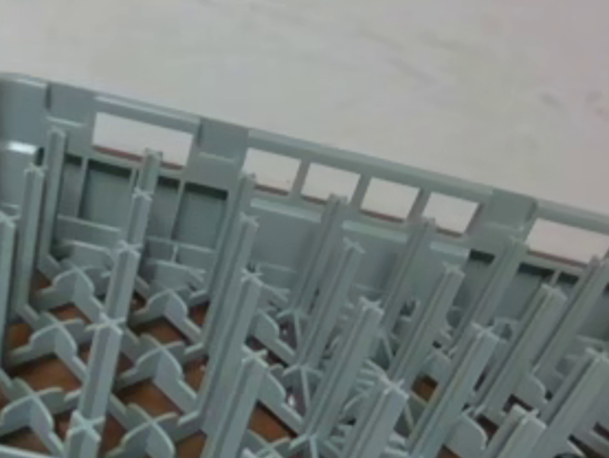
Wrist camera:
Compute the depth difference, the spot at x=139, y=91 minus the spot at x=401, y=249. (in centimetres)
=> 13.3 cm
depth from camera for the spot at x=385, y=320
(in centimetres)
=> 43.1 cm
Looking at this photo, what's the depth of the spot at x=220, y=34 (centimetres)?
=> 57.0 cm
